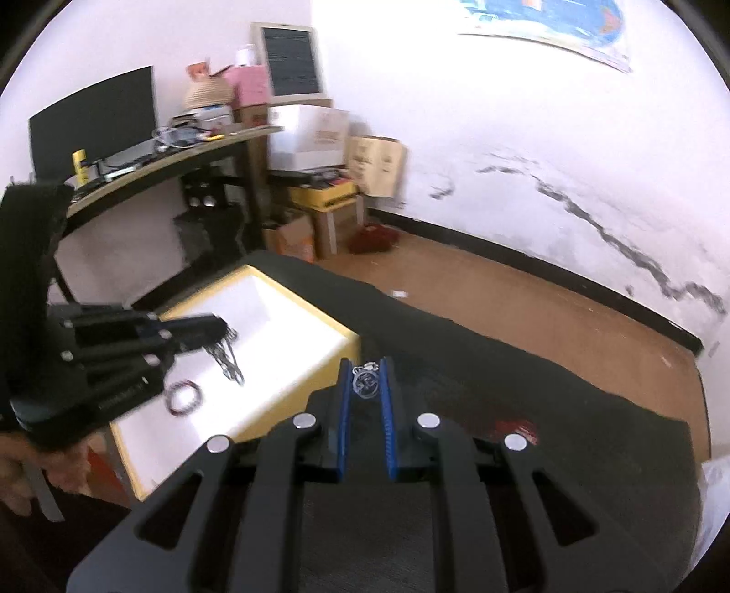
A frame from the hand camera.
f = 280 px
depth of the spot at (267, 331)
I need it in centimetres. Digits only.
47.0

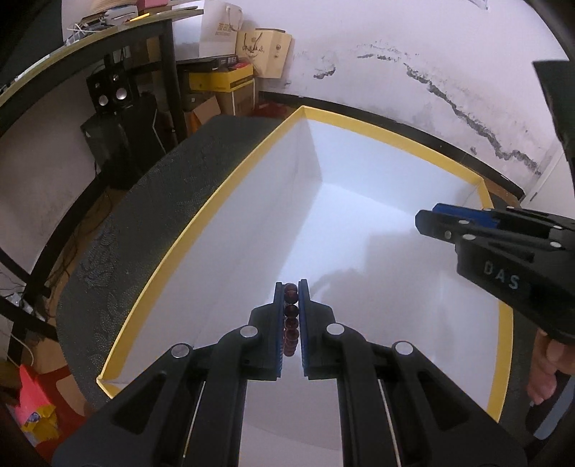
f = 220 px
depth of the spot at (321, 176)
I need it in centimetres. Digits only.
29.6

